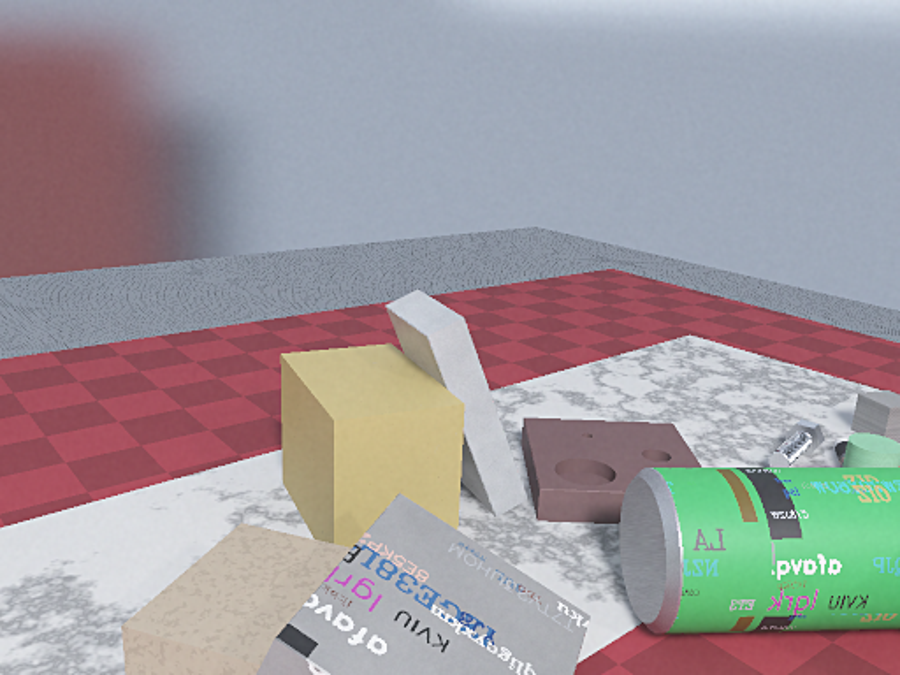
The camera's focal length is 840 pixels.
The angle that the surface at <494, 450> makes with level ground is 90°.
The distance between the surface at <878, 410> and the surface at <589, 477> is 0.22 m.
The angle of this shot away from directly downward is 73°.
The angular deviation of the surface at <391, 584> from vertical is 66°.
